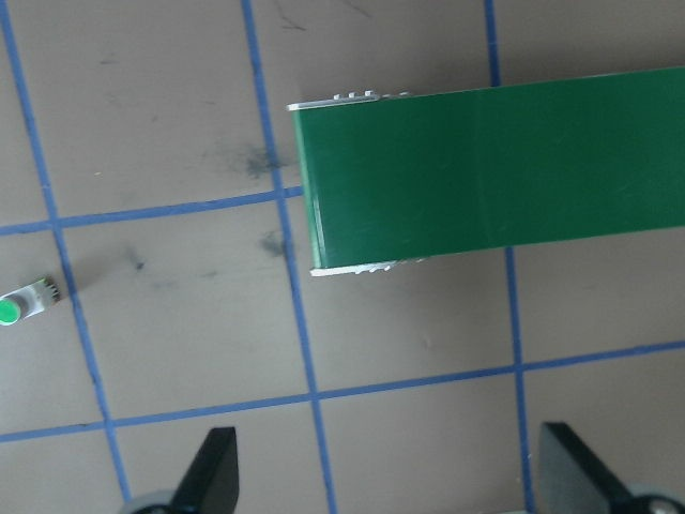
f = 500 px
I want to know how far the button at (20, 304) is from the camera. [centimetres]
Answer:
48.9
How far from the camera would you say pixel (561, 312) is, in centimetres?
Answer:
56.5
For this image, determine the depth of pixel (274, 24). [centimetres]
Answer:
49.7
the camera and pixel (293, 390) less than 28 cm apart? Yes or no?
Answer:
no
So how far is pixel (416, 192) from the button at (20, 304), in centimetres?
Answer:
40.5
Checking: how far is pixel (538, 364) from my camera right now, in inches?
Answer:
22.7
